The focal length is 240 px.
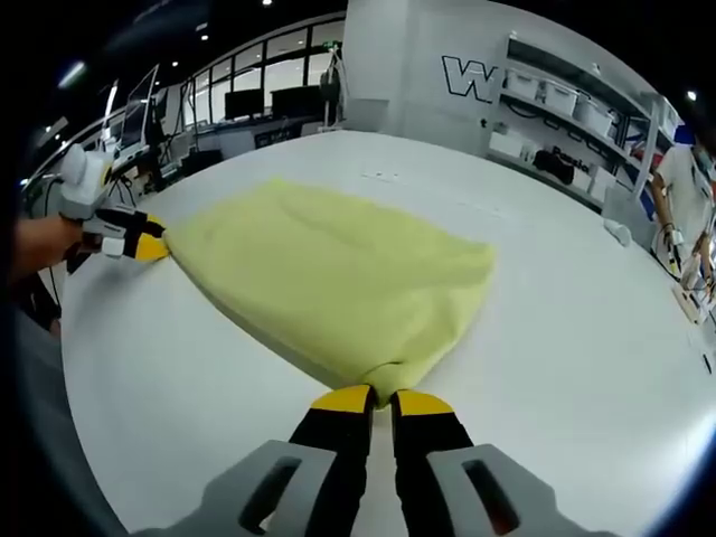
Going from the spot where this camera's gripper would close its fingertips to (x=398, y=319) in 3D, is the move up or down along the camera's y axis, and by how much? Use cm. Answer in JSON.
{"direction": "up", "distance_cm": 3.0}

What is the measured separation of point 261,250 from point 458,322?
0.18 m

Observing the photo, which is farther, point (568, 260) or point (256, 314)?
point (568, 260)

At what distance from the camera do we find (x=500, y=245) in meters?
0.26

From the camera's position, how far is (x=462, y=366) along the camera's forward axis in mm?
140

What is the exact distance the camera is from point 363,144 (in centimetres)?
64.7

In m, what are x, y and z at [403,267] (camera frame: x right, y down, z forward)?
(0.027, -0.011, 0.197)

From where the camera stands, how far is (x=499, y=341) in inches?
6.12

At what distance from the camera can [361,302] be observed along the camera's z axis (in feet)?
0.53

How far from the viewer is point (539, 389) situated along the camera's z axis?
0.12 metres

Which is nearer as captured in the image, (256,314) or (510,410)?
(510,410)

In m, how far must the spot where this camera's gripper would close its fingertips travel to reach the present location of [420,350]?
0.02

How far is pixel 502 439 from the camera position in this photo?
0.333 feet

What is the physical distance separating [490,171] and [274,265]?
64.4 cm

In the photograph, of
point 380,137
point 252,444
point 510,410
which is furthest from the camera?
point 380,137

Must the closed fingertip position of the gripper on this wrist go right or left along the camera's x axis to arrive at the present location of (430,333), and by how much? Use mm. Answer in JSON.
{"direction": "right", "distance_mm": 27}

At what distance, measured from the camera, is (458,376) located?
0.443ft

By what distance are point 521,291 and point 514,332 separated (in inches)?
2.30

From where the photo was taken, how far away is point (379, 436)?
10.5cm

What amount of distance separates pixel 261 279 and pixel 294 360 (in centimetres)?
7.4

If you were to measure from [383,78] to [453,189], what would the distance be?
2.23m

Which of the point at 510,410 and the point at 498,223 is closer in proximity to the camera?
the point at 510,410

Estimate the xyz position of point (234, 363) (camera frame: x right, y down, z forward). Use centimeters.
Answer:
(-8.9, 5.3, 12.9)

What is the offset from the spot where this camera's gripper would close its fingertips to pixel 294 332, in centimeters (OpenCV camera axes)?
(-6.0, -2.2, 1.6)

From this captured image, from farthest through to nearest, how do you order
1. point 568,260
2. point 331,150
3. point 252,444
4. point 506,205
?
1. point 331,150
2. point 506,205
3. point 568,260
4. point 252,444

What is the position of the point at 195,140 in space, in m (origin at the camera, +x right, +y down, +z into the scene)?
(-2.017, -1.610, 1.775)

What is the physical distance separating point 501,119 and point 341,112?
161.8 centimetres
